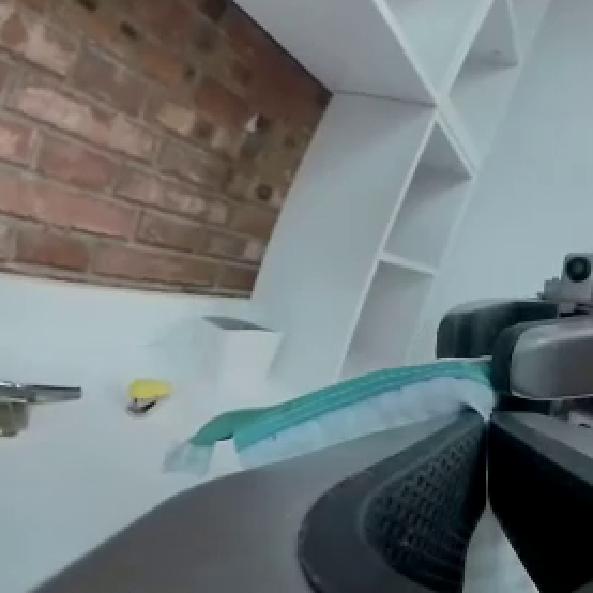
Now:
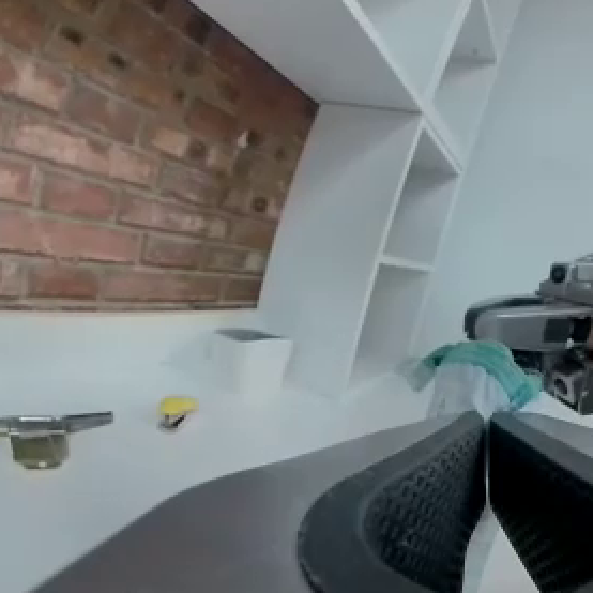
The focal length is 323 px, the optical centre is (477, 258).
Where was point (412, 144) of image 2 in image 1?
[423, 138]
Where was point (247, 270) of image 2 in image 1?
[244, 259]
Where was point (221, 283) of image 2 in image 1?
[217, 269]
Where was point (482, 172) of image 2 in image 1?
[497, 177]
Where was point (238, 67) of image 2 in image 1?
[253, 50]
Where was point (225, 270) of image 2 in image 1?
[222, 257]
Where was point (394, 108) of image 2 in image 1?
[408, 100]
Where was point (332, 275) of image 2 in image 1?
[330, 268]
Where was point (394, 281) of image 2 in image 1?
[395, 282]
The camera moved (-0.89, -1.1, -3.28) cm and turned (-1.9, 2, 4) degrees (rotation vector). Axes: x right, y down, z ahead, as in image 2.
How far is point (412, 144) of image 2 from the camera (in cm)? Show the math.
Same point in image 1: (423, 138)
Lens distortion: small
With the camera's turn undone = (423, 138) rotated by (1.9, -2, -4) degrees = (402, 129)
Shift in y = 129 − 144 = -15 px
Pixels from centre = 129 − 258 = -129 px
Depth = (focal length × move down − pixels from centre × move ahead) / shift = (323 × (-1.1) − (-129) × (-3.28)) / (-15) = (-355.3 − 423.12) / (-15) = -778.42 / (-15) = 51.9 cm
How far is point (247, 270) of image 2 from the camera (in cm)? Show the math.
Same point in image 1: (244, 259)
Lens distortion: too large to triangulate
Estimated depth ≈ 60.5 cm
